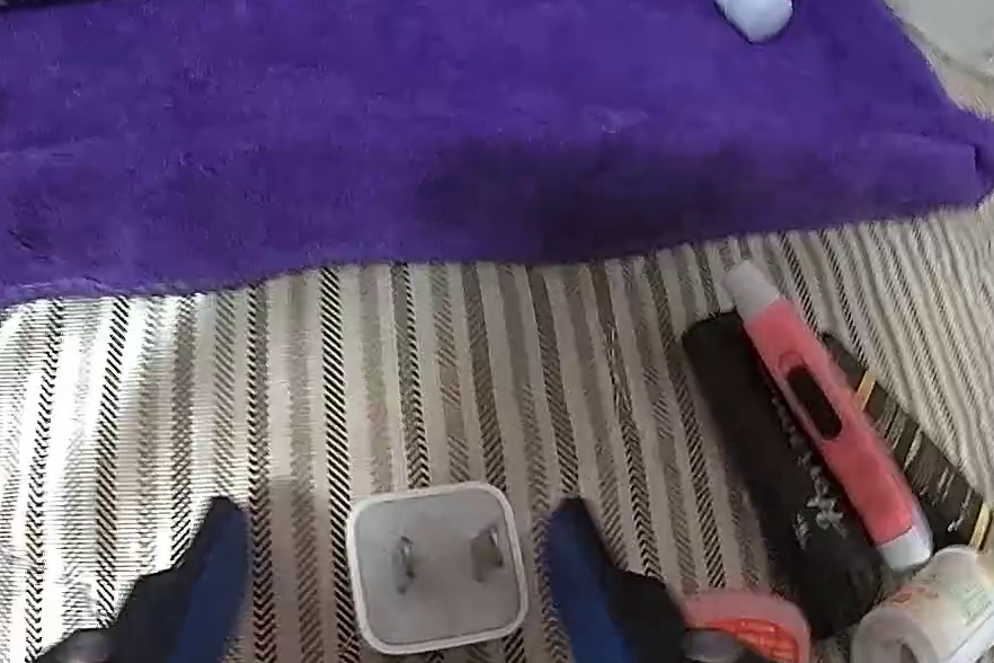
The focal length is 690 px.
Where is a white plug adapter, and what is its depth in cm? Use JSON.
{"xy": [440, 578], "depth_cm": 12.5}
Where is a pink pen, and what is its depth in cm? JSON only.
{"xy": [831, 417], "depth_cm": 12.9}
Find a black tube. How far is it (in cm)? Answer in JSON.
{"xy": [779, 475], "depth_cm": 13.2}
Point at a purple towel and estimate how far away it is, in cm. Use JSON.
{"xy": [361, 96], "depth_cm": 17.2}
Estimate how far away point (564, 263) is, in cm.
16.0
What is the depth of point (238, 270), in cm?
14.3
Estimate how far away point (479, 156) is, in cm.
13.1
